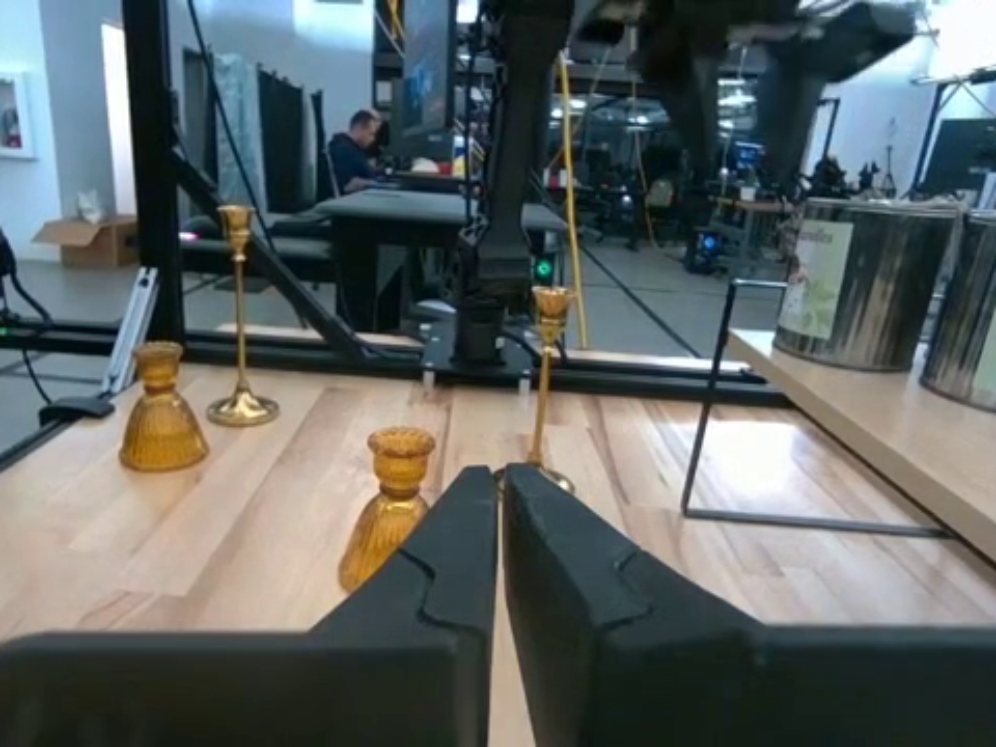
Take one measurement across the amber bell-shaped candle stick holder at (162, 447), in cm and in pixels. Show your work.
True size ≈ 9.9 cm
Edges: (164, 343), (164, 469)
Size in pixels = 469 − 343 = 126 px
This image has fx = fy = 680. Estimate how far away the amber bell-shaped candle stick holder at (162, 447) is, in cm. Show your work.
Depth = focal length × true size / size in pixels = 680 × 9.9 / 126 = 53.4 cm
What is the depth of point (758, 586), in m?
0.43
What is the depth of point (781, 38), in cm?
37.4
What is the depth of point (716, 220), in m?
5.97
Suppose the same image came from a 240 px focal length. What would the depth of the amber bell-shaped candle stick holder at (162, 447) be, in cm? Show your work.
Depth = focal length × true size / size in pixels = 240 × 9.9 / 126 = 18.9 cm
